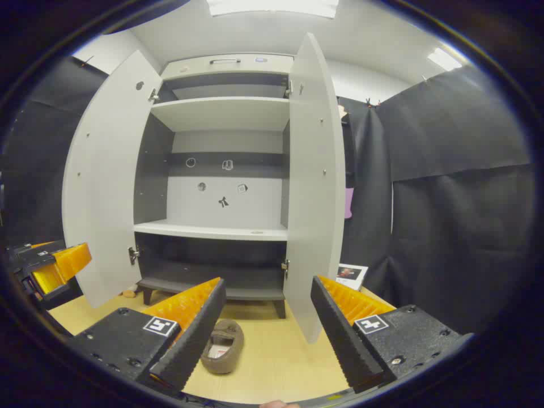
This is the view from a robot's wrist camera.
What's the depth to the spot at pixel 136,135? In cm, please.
Estimated at 46.5 cm.
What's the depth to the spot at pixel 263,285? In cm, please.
Estimated at 59.4 cm.
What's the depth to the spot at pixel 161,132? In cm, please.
Estimated at 66.4 cm.
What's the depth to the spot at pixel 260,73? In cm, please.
Estimated at 59.7 cm.
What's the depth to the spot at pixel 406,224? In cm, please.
Estimated at 111.7 cm.
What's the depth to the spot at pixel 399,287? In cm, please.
Estimated at 102.4 cm.
